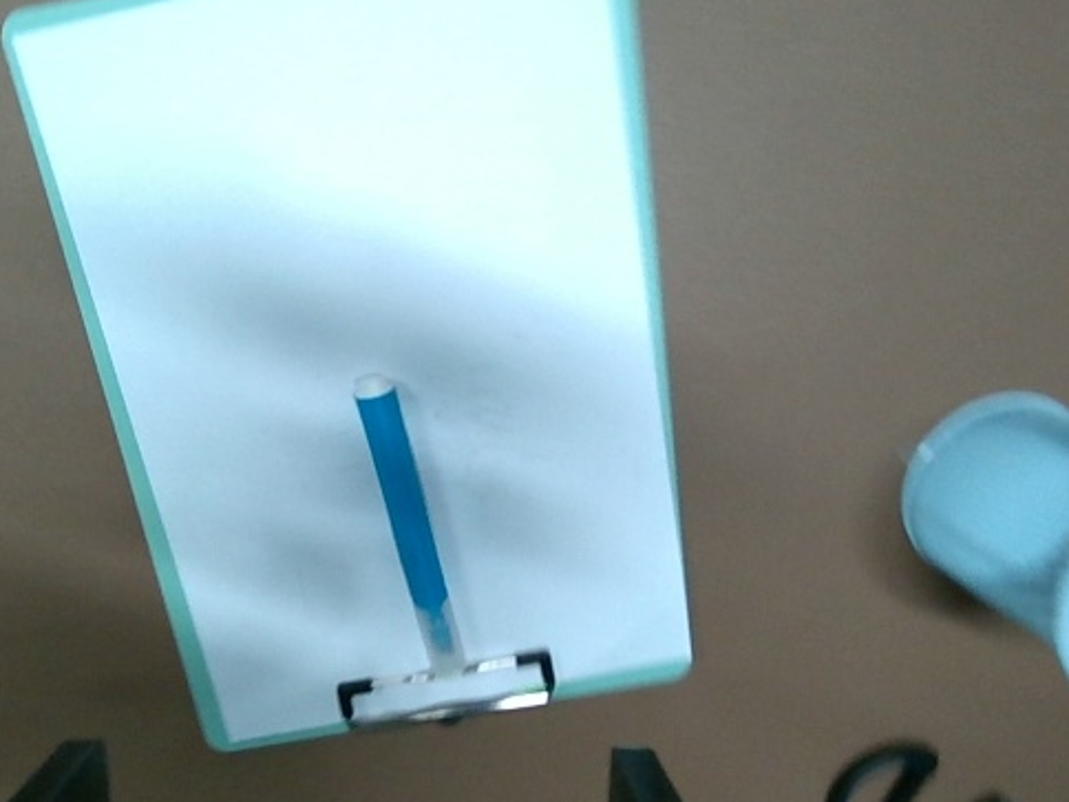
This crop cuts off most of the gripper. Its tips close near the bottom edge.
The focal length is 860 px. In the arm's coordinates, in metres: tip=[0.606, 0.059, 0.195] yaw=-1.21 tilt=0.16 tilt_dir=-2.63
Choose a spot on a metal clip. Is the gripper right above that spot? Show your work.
Metal clip: at (449, 690)
Where the gripper would land: (379, 479)
Gap right in the image ≈ 0.029 m
Gap up in the image ≈ -0.100 m
Image right, in the arm's axes = (cos(yaw), sin(yaw)) = (cos(-1.21), sin(-1.21)) = (0.353, -0.936)
Image up, in the arm's axes = (-sin(yaw), cos(yaw)) = (0.936, 0.353)
Move = gap right × image right + gap up × image up = 0.029 × (0.353, -0.936) + (-0.100) × (0.936, 0.353) = (-0.083, -0.062) m
Target = tip + move = (0.606, 0.059) + (-0.083, -0.062) = (0.523, -0.003) m
Distance to move = √((-0.083)² + (-0.062)²) = 0.104 m
Lined up (within 0.02 m)? 0.104 ≥ 0.02, so no
